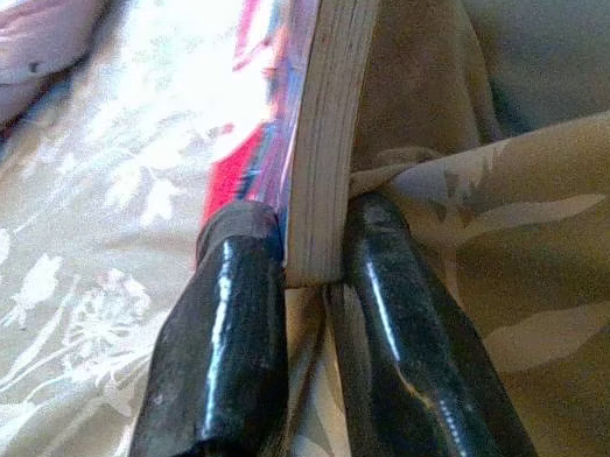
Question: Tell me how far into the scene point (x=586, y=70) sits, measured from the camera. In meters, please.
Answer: 0.11 m.

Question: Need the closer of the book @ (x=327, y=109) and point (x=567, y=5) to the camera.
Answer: The book @ (x=327, y=109).

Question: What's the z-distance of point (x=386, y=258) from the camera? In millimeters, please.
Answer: 70 mm.

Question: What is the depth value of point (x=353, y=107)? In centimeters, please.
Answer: 7 cm.

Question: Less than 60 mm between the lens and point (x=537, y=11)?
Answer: No.

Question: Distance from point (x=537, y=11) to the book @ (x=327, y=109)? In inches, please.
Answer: 4 in.

